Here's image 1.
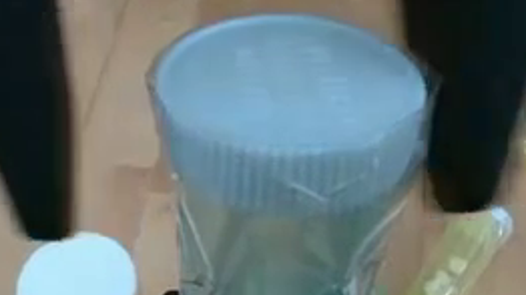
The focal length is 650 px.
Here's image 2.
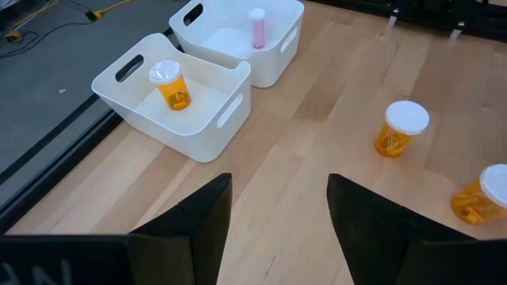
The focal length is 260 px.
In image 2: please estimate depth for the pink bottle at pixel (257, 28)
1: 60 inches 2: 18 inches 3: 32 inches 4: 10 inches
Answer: 2
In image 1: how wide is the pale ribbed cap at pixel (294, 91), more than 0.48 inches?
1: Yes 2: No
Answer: 1
